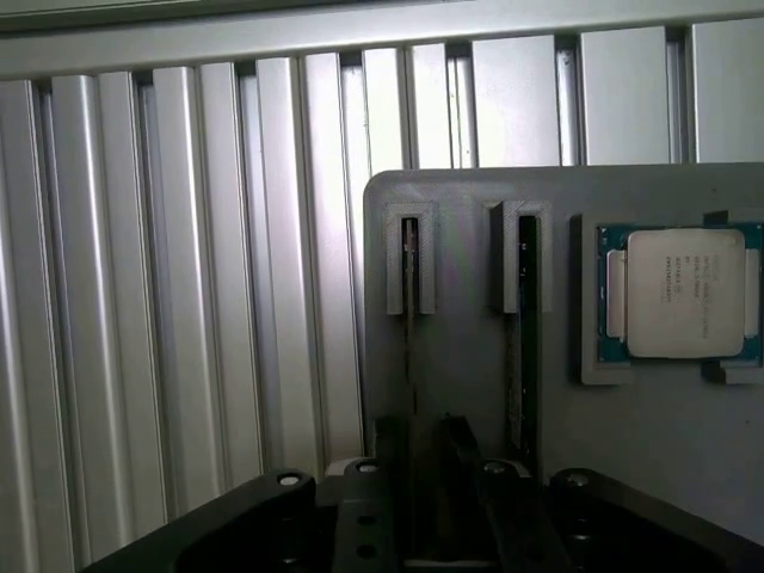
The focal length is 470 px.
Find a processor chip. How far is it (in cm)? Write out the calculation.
Pixel: (685, 273)
Edges: (685, 228), (685, 357)
Apparent span = 357 - 228 = 129 px
Physical span ≈ 4.2 cm
Distance from the camera = focal length × physical span / apparent span = 470 × 4.2 / 129 = 15.3 cm
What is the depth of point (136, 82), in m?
0.183
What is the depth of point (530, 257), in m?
0.146
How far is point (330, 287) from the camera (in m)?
0.181
